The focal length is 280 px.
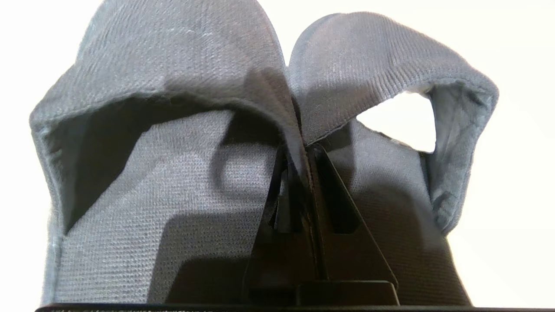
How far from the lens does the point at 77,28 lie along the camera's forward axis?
0.269 m

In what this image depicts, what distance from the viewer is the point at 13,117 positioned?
0.917 ft

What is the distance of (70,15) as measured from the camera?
0.269 m

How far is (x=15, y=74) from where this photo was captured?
0.276m

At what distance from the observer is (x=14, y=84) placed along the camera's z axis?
10.91 inches

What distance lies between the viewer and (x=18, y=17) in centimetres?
27.0

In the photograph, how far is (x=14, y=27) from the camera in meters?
0.271

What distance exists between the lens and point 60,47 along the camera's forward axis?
272mm
